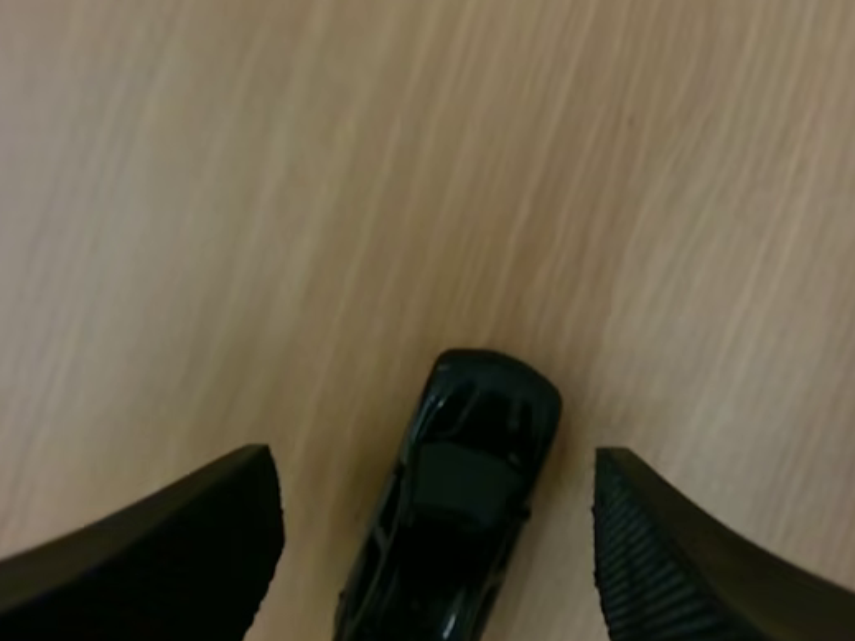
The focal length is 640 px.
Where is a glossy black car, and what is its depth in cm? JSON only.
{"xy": [453, 529], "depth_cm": 11.5}
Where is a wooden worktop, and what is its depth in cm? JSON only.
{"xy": [473, 144], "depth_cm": 13.5}
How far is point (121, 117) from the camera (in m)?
0.131
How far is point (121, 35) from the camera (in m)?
0.130
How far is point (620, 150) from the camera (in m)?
0.136
